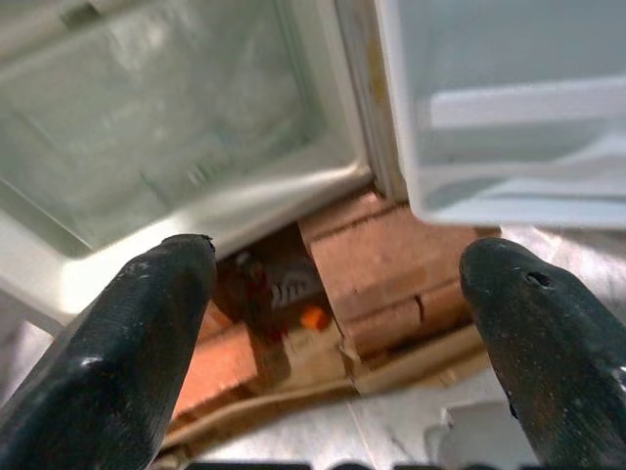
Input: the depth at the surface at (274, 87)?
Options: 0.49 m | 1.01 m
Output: 0.49 m
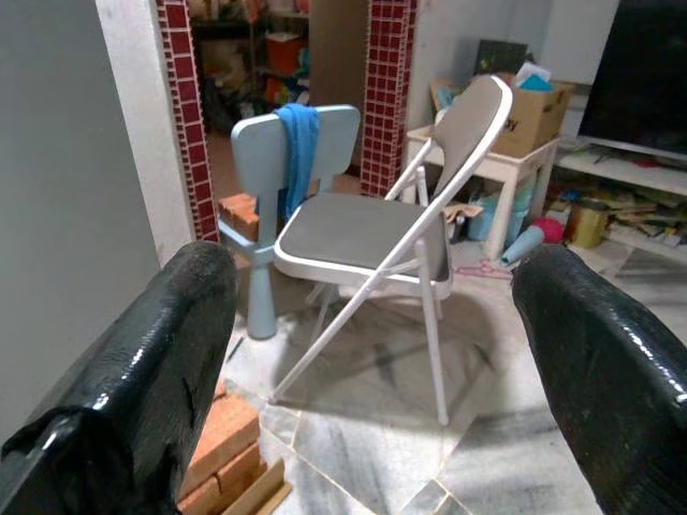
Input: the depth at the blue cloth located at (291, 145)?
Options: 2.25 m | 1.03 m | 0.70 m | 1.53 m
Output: 1.03 m
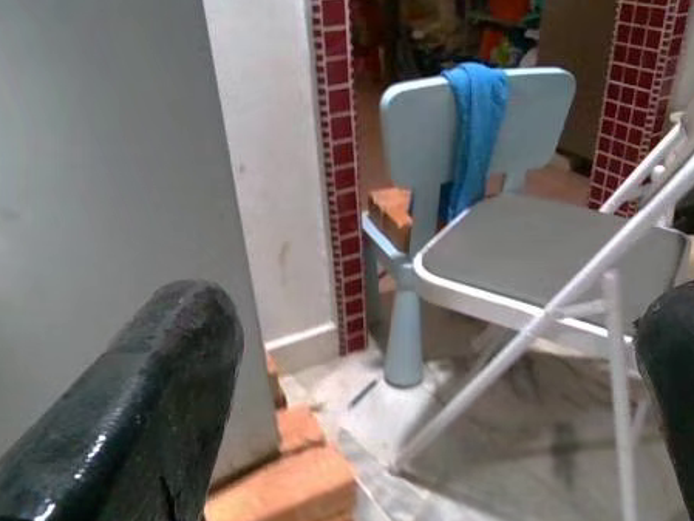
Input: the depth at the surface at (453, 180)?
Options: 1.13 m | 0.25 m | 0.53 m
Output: 1.13 m
